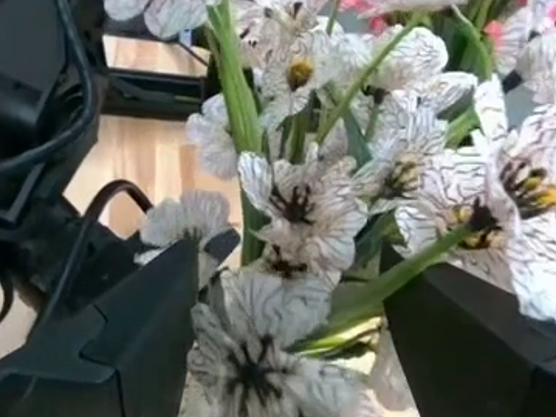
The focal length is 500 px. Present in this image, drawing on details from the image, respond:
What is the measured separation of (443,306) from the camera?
0.08 metres

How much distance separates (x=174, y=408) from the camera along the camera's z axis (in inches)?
3.42

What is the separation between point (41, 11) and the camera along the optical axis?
0.24 meters

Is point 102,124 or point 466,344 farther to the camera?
point 102,124

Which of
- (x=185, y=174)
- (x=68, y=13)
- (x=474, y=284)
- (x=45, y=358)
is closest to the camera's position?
(x=45, y=358)

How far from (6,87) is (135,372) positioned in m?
0.22

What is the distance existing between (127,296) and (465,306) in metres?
0.05

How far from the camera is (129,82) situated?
60.2 centimetres

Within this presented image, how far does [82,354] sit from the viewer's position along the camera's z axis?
0.06 m

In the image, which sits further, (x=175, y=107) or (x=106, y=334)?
(x=175, y=107)

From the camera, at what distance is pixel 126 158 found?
53.3cm

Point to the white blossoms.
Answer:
(383, 138)

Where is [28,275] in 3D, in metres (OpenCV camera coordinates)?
(-0.134, 0.036, 0.268)

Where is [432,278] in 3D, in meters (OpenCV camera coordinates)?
(0.026, 0.012, 0.087)

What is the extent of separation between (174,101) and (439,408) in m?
0.55

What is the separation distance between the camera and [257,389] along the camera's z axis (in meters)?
0.10

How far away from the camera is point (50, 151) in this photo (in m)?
0.24

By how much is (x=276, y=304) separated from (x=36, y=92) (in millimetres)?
203
